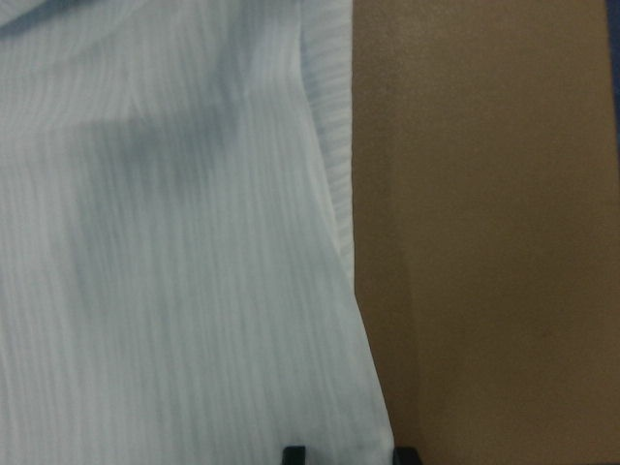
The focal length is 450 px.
Q1. From this vantage point, how far off is the point at (223, 394) in cm? No need to be exact. Digits only.
A1. 16

Q2. From this vantage point, how far off is the point at (85, 107) in cm? No need to be exact. Digits only.
A2. 16

Q3. From this vantage point, how far off is the point at (107, 249) in cm? No need to be exact. Digits only.
A3. 16

